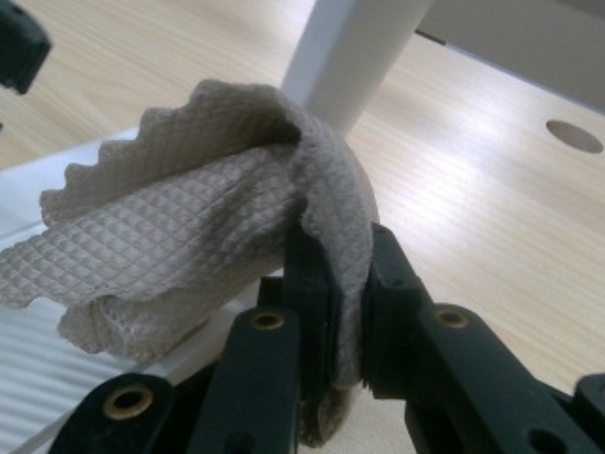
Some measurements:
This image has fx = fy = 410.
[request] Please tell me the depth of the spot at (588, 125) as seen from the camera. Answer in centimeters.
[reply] Approximately 38.6 centimeters
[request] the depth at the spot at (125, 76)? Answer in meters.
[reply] Approximately 0.270 meters
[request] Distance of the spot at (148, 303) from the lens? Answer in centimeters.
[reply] Approximately 9.0 centimeters
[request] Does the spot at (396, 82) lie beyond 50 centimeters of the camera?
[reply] No
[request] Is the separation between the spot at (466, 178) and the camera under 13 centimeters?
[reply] No
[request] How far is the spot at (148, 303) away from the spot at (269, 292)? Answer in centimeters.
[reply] Approximately 2.8 centimeters
